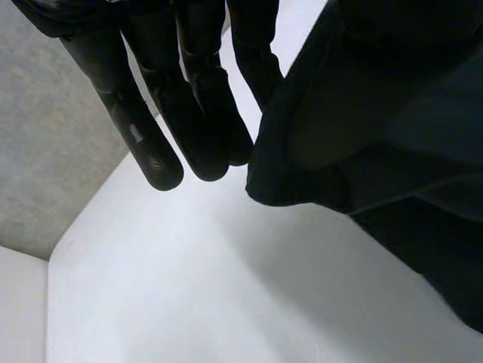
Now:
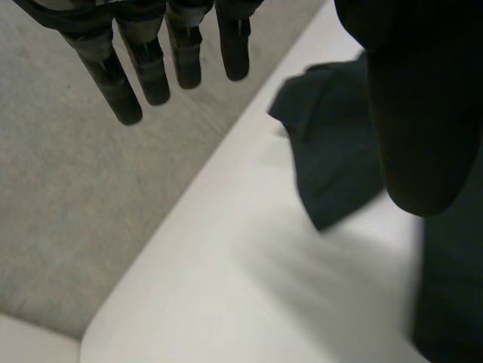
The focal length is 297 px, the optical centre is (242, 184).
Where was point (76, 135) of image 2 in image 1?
[26, 30]
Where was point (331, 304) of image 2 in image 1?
[320, 236]
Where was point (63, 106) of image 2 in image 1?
out of view
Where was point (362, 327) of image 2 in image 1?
[352, 260]
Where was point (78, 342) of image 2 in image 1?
[45, 262]
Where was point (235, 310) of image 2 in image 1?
[213, 238]
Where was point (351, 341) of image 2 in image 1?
[339, 274]
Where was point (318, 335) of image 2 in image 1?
[303, 266]
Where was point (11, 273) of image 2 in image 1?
out of view
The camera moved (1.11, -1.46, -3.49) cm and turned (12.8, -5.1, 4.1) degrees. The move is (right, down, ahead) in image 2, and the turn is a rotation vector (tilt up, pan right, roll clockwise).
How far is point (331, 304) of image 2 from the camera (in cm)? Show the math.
Match in image 1: (320, 236)
Lens distortion: small
Without the rotation = (320, 236) rotated by (-12.8, 5.1, -4.1) degrees = (362, 304)
Disparity in x = 362 - 331 = 31 px
Pixels from centre = 362 - 242 = 120 px
Depth = (focal length × move right - pixels from centre × move ahead) / disparity = (297 × 1.11 - 120 × (-3.49)) / 31 = (329.67 - (-418.8)) / 31 = 748.47 / 31 = 24.1 cm
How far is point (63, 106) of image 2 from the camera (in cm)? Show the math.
Match in image 1: out of view, so can't triangulate
Depth by eye ≈ 56.8 cm
